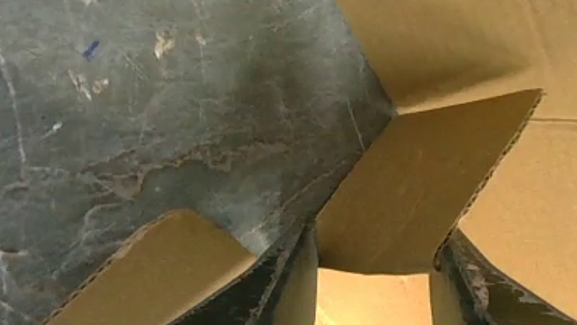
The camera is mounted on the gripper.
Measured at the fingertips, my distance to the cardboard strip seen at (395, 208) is 0.9 centimetres.
